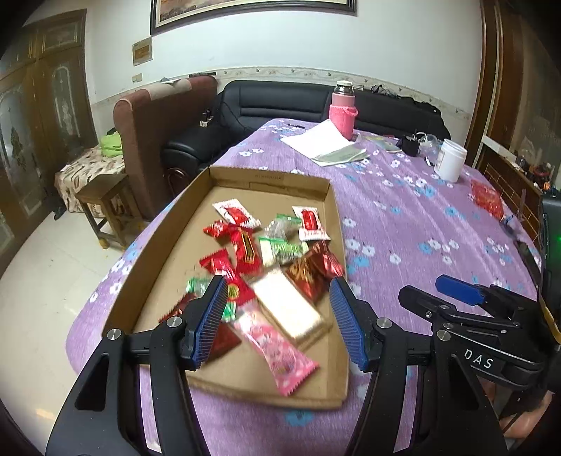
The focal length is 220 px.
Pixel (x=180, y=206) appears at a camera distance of 0.27 meters.
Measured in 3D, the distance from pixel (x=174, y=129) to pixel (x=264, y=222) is 1.33 meters.
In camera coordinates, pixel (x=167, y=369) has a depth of 0.05 meters.
